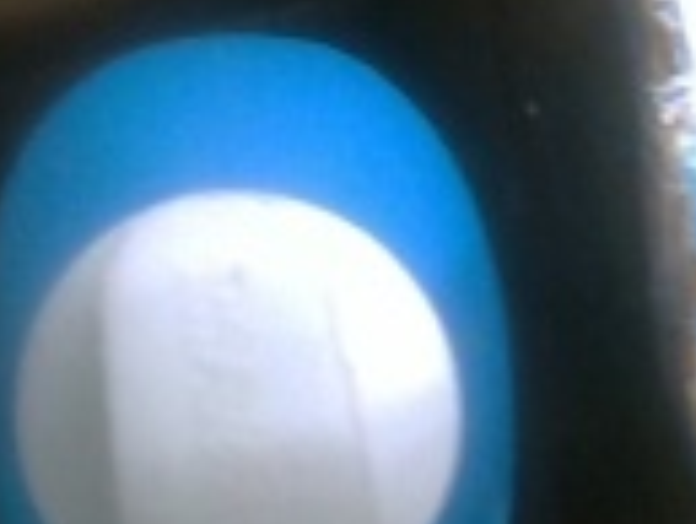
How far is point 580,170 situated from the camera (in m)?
0.132

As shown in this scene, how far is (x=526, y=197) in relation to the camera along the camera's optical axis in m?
0.154

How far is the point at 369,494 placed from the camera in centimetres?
8.2

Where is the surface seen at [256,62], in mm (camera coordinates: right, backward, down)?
(-9, -114, -19)

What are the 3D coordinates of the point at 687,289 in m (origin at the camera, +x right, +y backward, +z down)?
(0.031, -0.115, 0.002)

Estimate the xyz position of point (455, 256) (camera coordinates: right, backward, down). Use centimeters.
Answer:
(0.9, -10.9, -0.1)

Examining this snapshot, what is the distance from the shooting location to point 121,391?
0.077 meters

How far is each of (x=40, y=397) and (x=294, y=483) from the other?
19mm

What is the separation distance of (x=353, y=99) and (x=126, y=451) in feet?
0.155

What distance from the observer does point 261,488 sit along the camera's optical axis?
7.9 centimetres

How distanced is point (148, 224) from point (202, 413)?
1.3 centimetres

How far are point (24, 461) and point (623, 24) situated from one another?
0.068 metres

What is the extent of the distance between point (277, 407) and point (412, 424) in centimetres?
1.0

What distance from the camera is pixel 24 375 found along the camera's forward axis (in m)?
0.082

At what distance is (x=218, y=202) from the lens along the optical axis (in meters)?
0.078

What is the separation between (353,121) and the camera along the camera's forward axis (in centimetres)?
11.0

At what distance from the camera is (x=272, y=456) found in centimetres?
7.9

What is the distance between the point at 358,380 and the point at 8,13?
0.451 ft
